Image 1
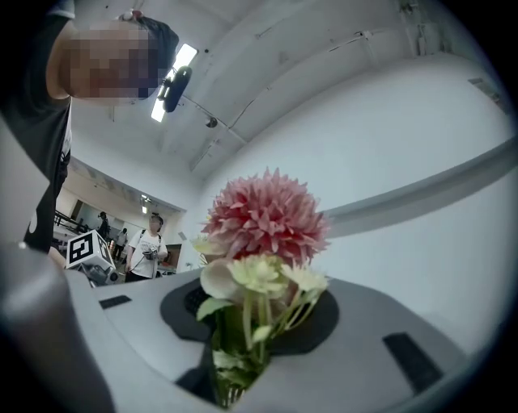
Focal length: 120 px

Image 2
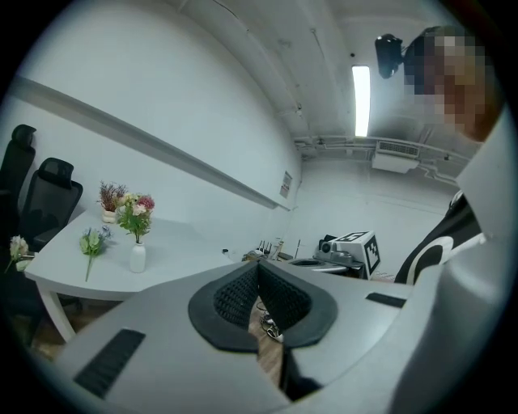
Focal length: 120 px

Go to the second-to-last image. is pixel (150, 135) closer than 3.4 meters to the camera Yes
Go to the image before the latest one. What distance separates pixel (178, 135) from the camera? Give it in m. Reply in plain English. Pixel (178, 135) sits about 1.99 meters away.
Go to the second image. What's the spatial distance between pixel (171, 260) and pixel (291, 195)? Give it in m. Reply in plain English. ~2.80 meters
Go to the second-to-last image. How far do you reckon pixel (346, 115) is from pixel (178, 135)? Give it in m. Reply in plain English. It's about 2.67 meters.
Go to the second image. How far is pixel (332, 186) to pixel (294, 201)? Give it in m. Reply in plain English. I get 1.04 meters.
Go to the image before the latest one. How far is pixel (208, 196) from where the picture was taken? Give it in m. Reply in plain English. Somewhere near 2.33 meters.
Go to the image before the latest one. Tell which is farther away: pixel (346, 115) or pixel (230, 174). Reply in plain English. The more distant is pixel (230, 174).
